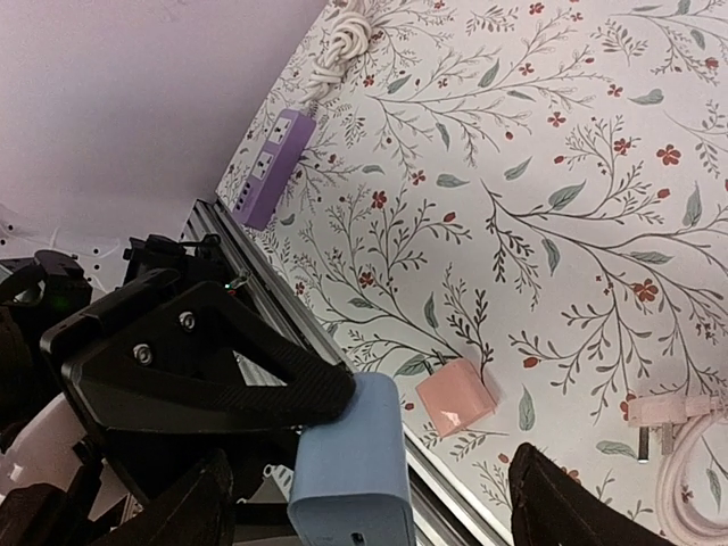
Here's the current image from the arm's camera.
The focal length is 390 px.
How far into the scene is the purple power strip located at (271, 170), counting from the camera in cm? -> 45.6
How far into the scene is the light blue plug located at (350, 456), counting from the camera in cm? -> 7.9
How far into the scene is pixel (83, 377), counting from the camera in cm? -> 8.9
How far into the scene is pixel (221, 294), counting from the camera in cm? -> 13.2
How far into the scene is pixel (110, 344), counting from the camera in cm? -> 10.0
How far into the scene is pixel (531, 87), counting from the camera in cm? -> 28.2
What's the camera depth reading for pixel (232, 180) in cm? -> 58.3
